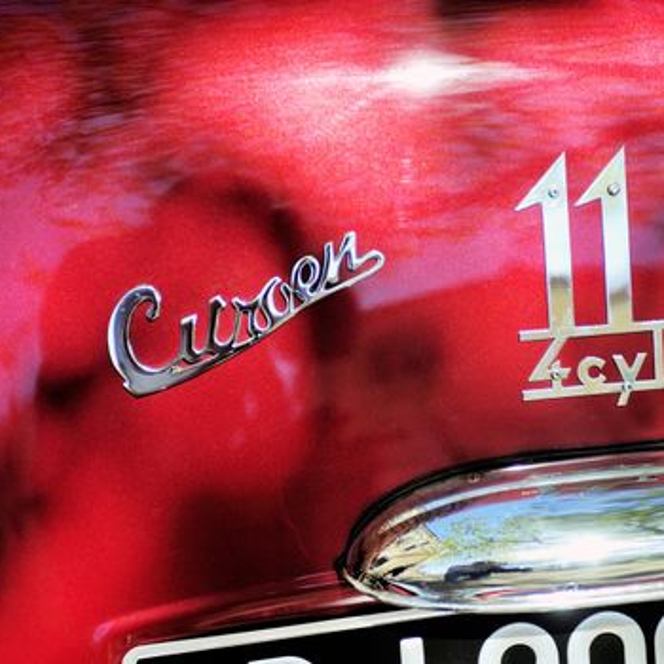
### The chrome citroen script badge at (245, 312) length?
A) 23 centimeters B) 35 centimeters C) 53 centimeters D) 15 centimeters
D) 15 centimeters

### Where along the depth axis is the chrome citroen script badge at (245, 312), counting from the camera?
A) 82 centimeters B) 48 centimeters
A) 82 centimeters

